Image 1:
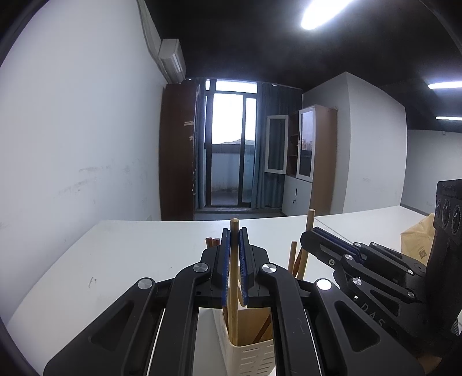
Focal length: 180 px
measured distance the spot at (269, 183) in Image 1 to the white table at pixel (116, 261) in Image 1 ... 2.99 m.
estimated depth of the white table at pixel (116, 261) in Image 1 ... 0.46 m.
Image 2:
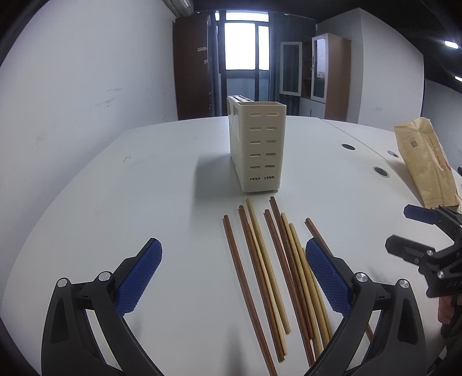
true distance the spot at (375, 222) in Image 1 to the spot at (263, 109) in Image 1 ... 2.77 m.
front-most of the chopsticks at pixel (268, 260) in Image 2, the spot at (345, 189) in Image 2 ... The chopsticks at pixel (268, 260) in Image 2.
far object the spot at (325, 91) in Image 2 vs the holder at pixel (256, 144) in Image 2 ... The spot at (325, 91) in Image 2.
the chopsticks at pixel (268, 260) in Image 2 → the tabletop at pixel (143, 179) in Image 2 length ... 0.34 m.
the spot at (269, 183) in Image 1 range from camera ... 3.24 m.
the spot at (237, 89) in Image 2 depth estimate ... 2.98 m.
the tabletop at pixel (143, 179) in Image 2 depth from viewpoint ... 0.40 m.
